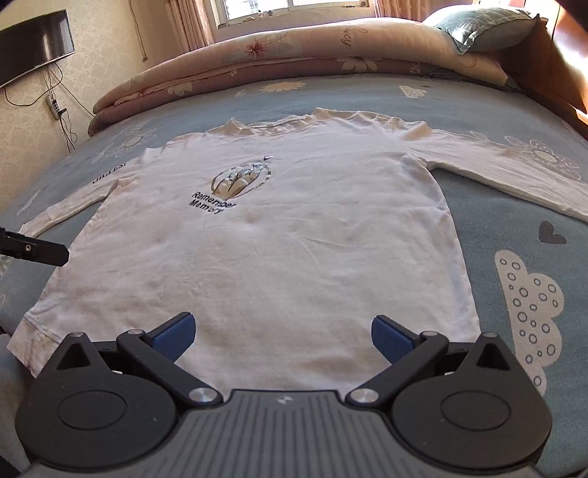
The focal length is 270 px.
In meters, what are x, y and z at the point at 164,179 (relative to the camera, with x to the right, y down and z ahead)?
(-0.189, -0.116, 0.393)

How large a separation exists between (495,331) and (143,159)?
58.4cm

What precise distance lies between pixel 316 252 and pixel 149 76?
1267 millimetres

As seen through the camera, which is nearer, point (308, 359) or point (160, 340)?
point (160, 340)

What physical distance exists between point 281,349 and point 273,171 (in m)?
0.23

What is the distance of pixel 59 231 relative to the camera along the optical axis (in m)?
0.37

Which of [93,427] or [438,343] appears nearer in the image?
[93,427]

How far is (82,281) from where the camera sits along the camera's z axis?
0.26 metres

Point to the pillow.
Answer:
(482,27)

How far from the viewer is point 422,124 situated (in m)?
0.36

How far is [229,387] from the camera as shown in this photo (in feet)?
0.52

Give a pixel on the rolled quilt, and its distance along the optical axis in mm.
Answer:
(257, 55), 812 mm

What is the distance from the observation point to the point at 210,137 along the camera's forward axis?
48.6 cm

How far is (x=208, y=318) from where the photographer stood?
0.20 metres

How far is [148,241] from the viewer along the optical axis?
285 millimetres

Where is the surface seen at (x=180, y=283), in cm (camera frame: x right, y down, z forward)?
(-9.2, 2.7, 22.8)

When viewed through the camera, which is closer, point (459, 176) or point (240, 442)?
point (240, 442)

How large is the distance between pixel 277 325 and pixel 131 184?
0.37 metres

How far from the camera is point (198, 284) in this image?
223 mm
